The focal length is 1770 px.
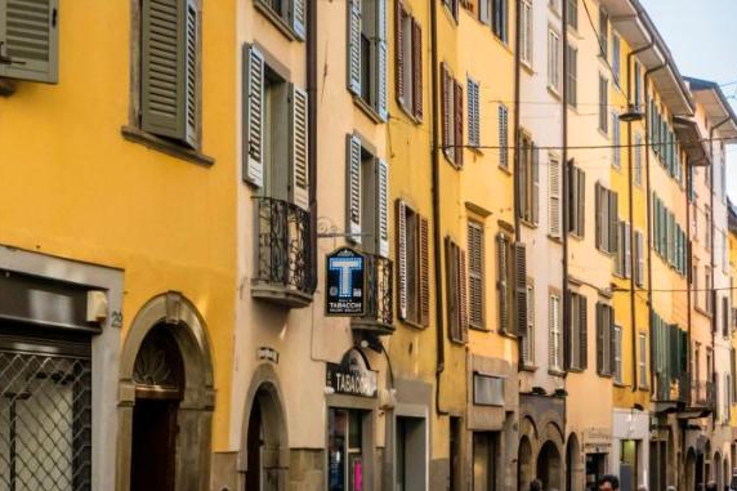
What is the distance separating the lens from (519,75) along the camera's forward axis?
36746mm

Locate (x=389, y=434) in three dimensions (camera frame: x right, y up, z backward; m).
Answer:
(0.31, -2.78, -25.90)

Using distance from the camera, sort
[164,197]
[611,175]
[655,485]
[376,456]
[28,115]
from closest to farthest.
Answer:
[28,115] < [164,197] < [376,456] < [611,175] < [655,485]

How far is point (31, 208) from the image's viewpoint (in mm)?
13948

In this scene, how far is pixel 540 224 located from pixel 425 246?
10052 millimetres

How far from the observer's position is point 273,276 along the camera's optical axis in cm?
1942

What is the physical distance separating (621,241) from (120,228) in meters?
33.1

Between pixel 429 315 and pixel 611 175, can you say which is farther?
pixel 611 175

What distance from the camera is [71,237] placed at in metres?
14.6

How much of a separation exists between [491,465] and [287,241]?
15.5 meters

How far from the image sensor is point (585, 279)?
42.7 m

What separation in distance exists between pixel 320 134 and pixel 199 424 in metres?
5.66

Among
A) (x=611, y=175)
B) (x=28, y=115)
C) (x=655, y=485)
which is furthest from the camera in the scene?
(x=655, y=485)

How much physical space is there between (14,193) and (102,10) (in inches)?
92.8

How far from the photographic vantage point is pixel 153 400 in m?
17.1

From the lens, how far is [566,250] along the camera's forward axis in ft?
133

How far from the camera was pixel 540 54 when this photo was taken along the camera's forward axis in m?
39.0

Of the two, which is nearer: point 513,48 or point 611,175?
point 513,48

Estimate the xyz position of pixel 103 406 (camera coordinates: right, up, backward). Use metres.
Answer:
(-2.29, -1.39, -15.23)

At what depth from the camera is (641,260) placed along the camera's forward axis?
50.3 meters

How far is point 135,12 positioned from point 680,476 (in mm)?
45549

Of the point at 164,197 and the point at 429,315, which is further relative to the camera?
the point at 429,315

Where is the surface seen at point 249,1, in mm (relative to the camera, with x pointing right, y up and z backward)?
(-1293, 2639, -19206)
